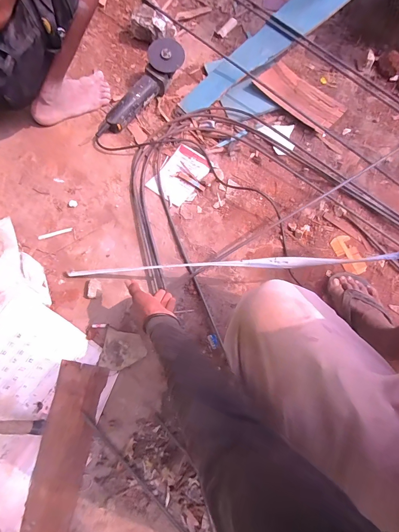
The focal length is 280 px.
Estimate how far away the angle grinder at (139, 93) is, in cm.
80.8
